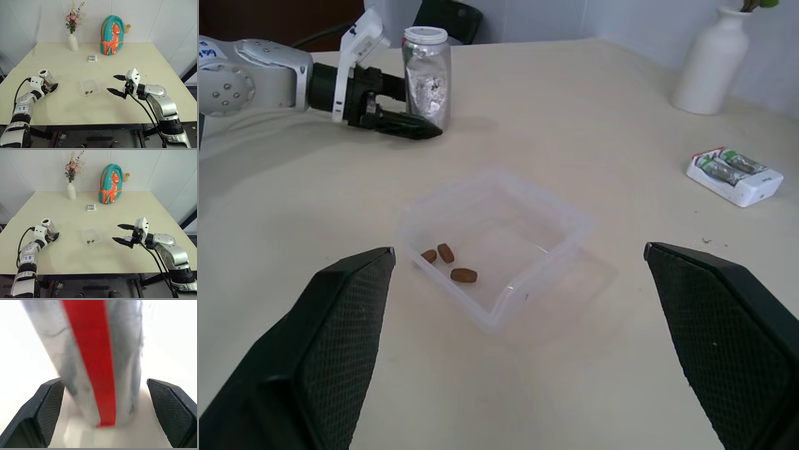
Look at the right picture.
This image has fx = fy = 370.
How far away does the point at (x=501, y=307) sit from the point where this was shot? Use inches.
9.6in.
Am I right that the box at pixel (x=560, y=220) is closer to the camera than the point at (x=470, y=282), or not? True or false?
False.
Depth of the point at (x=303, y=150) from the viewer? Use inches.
15.1in.
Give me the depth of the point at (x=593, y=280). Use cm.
27.4cm.
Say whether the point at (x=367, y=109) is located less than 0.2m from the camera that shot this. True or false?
False.
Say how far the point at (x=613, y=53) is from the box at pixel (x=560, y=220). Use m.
0.620m.
